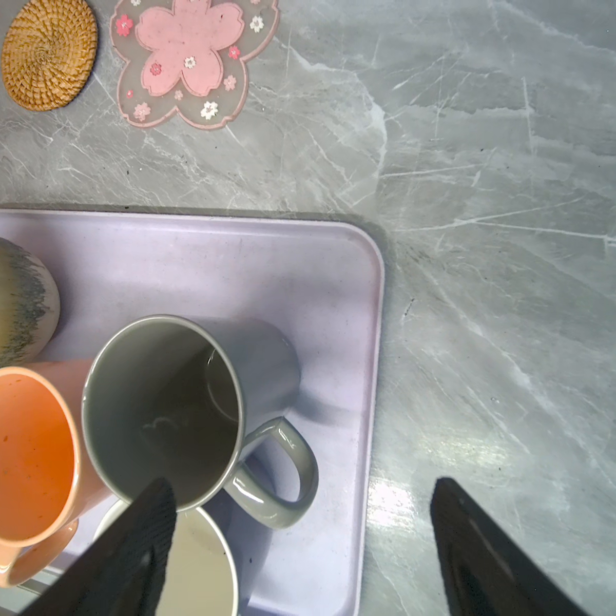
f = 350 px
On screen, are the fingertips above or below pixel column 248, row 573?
The fingertips appear above pixel column 248, row 573 in the photo.
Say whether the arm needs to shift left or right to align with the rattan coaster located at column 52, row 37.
Left, judging by the image.
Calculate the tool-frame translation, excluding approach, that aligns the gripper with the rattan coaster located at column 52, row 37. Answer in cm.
In the tool frame, pointing the fingers straight at the rattan coaster located at column 52, row 37 calls for a shift of 23.6 cm left and 14.9 cm up.
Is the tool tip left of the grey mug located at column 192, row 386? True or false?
false
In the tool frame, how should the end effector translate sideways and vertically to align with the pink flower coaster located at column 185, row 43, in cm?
To center the pink flower coaster located at column 185, row 43 on the tool axis, the gripper moves 10.3 cm left and 13.9 cm up.
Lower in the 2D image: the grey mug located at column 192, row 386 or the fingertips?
In the 2D image, the fingertips appear lower than the grey mug located at column 192, row 386.
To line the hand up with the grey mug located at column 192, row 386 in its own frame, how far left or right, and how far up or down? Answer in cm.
To line the gripper up with the grey mug located at column 192, row 386 in its own frame, it should move 8.0 cm left and 7.2 cm down.
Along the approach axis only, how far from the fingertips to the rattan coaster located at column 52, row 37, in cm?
Around 32.3 cm to go.
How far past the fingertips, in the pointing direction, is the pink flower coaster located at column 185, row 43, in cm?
Still 29.0 cm.
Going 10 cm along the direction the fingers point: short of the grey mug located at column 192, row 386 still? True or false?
true
